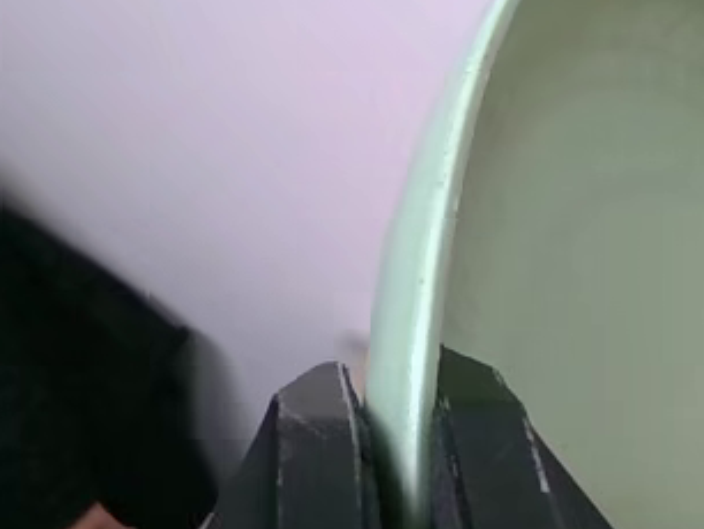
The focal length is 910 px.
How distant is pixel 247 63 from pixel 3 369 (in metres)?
0.389

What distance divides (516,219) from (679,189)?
4.6 cm

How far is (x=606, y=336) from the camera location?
0.456ft

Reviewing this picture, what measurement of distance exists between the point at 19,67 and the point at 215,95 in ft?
0.833

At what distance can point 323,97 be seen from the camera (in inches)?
32.77

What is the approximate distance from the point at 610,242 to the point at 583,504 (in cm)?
8.2

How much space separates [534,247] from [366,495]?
2.77 inches

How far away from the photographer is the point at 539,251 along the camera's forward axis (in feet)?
0.435

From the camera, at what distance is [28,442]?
2.932 feet

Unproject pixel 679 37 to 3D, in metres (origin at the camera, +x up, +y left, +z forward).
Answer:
(0.038, -0.054, 0.158)

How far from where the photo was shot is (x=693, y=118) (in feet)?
0.535

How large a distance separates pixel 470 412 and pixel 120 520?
1055 millimetres

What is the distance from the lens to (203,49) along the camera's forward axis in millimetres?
858

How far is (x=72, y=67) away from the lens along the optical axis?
3.096 ft

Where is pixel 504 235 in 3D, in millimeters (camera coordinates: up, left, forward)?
(4, -21, 127)

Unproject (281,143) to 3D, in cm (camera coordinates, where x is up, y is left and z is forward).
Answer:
(11.5, 6.8, 88.3)

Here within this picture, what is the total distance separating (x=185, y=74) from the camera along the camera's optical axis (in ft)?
2.902

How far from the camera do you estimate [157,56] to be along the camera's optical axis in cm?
88.5
